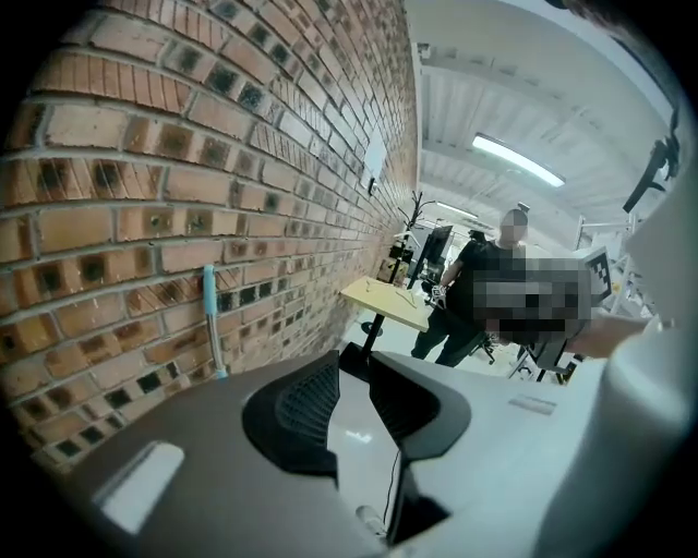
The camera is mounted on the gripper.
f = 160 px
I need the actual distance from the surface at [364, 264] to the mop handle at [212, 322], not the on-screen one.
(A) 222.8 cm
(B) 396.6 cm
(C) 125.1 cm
C
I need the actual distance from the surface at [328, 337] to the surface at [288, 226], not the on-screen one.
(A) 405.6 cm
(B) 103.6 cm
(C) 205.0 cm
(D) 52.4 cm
B
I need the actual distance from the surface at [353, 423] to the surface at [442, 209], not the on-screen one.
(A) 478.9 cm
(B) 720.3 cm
A
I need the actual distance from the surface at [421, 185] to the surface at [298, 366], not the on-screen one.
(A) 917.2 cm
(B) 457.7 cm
B
